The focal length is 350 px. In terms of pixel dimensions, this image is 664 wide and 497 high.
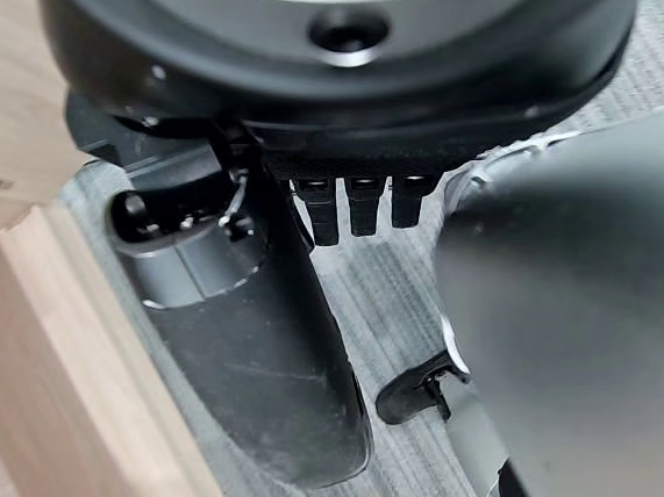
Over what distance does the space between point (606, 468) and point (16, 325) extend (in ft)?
2.52

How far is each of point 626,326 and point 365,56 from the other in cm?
7.0

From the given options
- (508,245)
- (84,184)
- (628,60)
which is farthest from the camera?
(84,184)

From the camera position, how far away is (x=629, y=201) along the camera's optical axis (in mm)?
77

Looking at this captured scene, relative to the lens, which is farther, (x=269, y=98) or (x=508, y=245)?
(x=508, y=245)

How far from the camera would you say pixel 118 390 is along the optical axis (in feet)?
1.79

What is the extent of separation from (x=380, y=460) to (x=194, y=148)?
636mm

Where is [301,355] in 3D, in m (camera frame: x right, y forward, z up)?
(-0.006, 0.071, -0.022)

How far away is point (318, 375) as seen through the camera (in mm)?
74

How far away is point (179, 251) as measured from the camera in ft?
0.19

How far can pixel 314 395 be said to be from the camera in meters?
0.07

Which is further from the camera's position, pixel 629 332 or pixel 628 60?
pixel 628 60

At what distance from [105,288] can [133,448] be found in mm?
274

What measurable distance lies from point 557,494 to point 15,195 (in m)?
0.70

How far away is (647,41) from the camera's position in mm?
505

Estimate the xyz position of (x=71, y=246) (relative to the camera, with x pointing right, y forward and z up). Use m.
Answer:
(-0.447, 0.598, 0.002)

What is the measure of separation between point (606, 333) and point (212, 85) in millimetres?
84

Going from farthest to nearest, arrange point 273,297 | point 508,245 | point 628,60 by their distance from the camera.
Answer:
point 628,60, point 508,245, point 273,297

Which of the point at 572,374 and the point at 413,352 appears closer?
the point at 572,374

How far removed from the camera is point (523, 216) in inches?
3.82

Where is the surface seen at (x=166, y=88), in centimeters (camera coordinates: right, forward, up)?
(-2.2, 4.8, 2.1)

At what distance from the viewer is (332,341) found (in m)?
0.08

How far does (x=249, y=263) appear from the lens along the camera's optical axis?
62 millimetres
